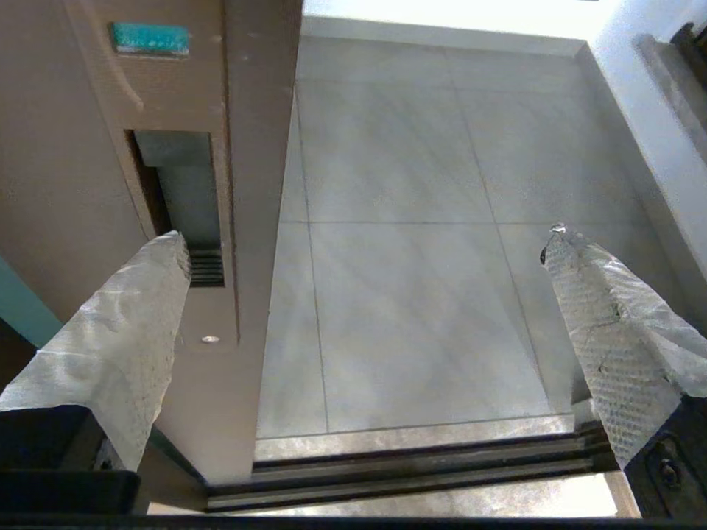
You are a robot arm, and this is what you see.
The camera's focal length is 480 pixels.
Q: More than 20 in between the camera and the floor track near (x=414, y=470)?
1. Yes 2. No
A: 1
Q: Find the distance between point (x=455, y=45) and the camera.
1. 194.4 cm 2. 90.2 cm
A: 1
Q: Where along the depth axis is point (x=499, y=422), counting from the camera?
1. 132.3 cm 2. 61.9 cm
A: 1
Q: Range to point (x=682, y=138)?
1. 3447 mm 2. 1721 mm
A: 2
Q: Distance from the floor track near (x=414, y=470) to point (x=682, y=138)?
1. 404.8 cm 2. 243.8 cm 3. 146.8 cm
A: 3
